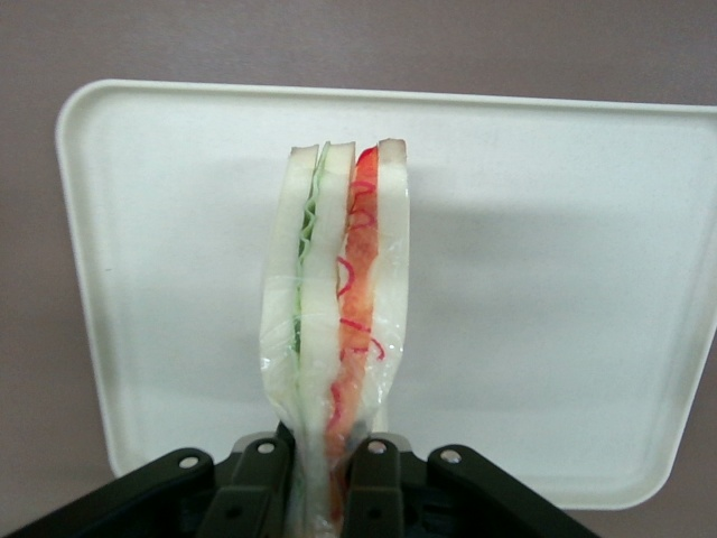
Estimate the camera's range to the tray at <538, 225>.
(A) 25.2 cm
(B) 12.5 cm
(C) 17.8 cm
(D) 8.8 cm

(A)

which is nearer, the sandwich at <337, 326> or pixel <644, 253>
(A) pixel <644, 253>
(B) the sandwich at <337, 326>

(B)

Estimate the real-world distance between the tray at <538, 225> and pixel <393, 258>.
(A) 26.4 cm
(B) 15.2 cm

(B)

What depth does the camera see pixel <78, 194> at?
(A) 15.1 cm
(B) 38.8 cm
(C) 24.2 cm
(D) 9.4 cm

(C)

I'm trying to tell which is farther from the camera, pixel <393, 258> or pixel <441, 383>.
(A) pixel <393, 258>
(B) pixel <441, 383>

(B)

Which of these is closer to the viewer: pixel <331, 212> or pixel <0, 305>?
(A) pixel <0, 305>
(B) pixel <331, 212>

(B)

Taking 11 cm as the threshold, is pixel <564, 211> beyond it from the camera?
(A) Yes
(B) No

(A)

